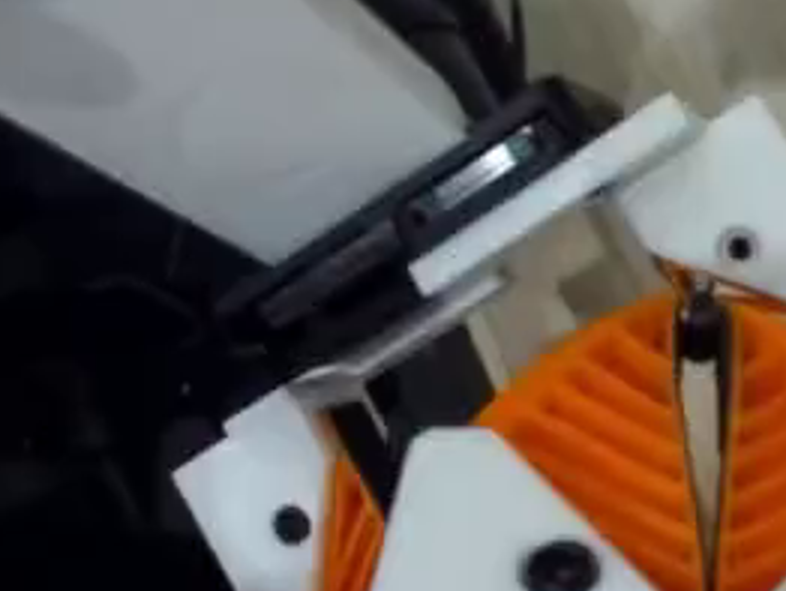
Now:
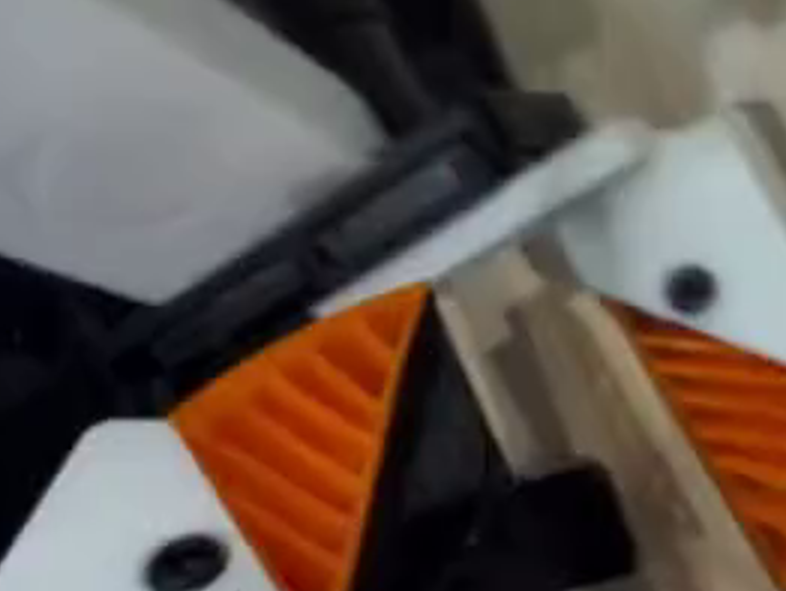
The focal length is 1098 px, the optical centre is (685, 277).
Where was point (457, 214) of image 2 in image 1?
[538, 179]
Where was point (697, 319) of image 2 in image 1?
[744, 273]
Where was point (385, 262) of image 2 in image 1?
[474, 224]
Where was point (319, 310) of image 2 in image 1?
[423, 275]
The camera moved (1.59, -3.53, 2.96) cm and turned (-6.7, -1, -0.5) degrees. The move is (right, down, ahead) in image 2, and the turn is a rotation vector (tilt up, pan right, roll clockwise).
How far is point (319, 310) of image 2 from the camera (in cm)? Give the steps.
In image 1: (423, 275)
Lens distortion: small
With the camera's turn undone = (423, 275) rotated by (6.7, 1, 0.5) degrees = (442, 144)
Shift in y = 144 - 310 = -166 px
Pixels from centre = 144 - 277 = -133 px
Depth = (focal length * move down - pixels from centre * move ahead) / shift = (1098 * (-3.53) - (-133) * 2.96) / (-166) = (-3875.94 - (-393.68)) / (-166) = -3482.26 / (-166) = 21.0 cm
